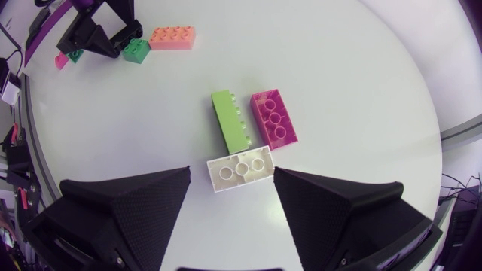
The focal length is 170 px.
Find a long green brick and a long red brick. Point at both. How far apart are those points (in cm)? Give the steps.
Long green brick: pixel (230, 120), depth: about 16.4 cm
Long red brick: pixel (273, 119), depth: about 18.3 cm
Offset across the image: about 4.6 cm
Depth offset = 18.3 - 16.4 = 1.9 cm
Total distance = sqrt(offset across the image^2 + depth offset^2) = sqrt(4.6^2 + 1.9^2) = 5.0 cm
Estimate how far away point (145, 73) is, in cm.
20.7
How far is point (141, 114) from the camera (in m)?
0.191
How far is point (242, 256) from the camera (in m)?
0.155
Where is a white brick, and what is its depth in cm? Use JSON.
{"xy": [242, 169], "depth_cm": 16.3}
